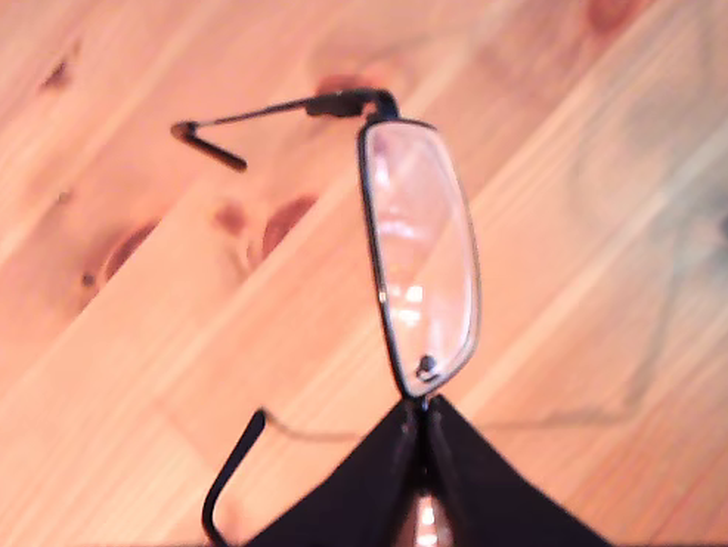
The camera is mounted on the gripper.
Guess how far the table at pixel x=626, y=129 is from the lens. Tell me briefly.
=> About 23.1 cm from the camera.
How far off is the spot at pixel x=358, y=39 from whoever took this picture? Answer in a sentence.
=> That's 26.9 cm.
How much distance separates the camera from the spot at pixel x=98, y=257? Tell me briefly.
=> Close to 29.3 cm.
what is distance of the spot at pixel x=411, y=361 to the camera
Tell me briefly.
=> Maybe 12.1 cm.
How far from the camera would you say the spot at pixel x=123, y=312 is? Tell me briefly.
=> About 28.5 cm from the camera.
